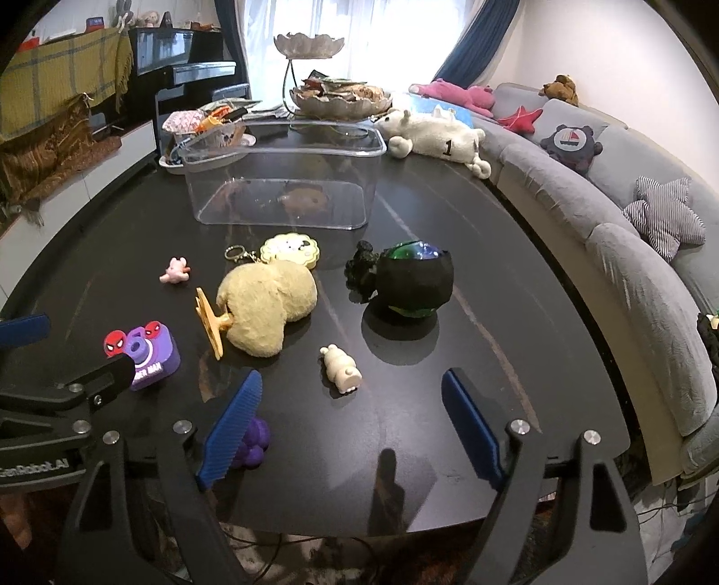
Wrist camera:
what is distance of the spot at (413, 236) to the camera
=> 319 mm
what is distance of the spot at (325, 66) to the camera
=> 2021 mm
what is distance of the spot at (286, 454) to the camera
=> 143 mm
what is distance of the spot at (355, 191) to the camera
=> 280 mm
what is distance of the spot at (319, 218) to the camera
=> 303 mm
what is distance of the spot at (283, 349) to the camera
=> 195 mm
